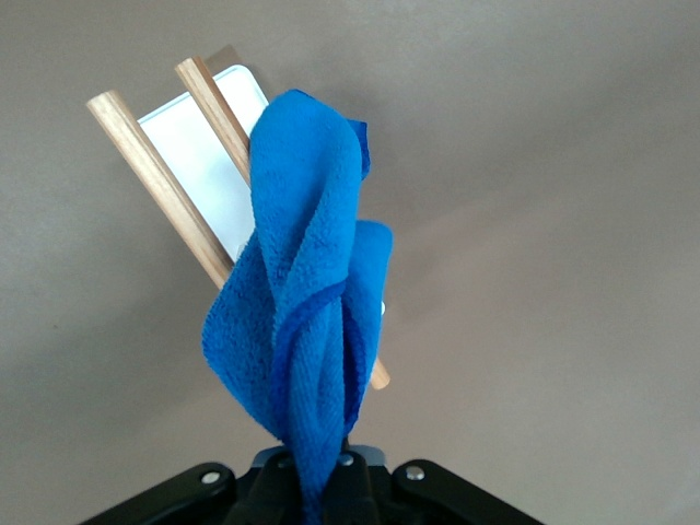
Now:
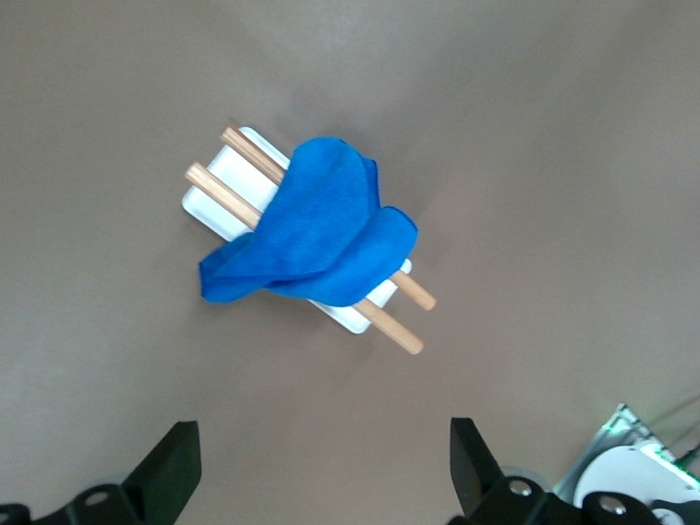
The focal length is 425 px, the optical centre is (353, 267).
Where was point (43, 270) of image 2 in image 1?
out of view
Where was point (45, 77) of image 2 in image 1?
out of view
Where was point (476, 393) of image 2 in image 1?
hidden
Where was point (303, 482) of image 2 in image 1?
hidden
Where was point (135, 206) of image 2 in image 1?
[63, 109]
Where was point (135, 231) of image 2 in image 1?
[53, 141]
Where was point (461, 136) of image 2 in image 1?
[507, 182]
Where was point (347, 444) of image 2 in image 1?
hidden
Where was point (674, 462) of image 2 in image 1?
out of view
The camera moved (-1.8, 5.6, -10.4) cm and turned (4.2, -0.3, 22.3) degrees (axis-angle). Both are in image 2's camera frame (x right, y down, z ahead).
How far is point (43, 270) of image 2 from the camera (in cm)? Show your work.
Same point in image 1: out of view, so can't triangulate
Depth: about 40.1 cm
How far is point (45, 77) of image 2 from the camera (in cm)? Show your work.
Same point in image 1: out of view, so can't triangulate
Depth: about 38.2 cm
